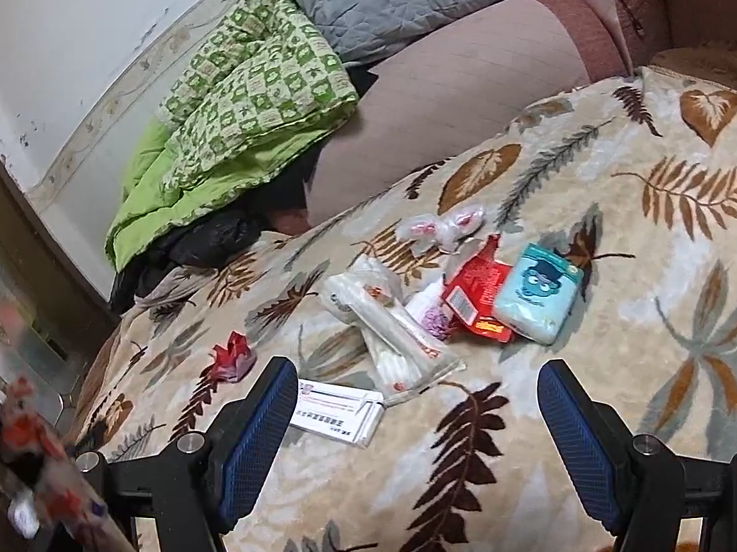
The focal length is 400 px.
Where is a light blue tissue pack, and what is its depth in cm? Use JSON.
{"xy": [540, 293], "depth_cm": 29.5}
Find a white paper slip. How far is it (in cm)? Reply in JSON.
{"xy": [338, 412], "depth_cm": 31.5}
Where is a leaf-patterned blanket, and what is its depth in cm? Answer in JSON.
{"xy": [713, 226], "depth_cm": 27.5}
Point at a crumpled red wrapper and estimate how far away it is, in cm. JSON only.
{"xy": [232, 358], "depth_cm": 42.2}
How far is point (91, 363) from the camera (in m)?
0.945
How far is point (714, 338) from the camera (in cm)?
20.9
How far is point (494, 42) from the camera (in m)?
0.650
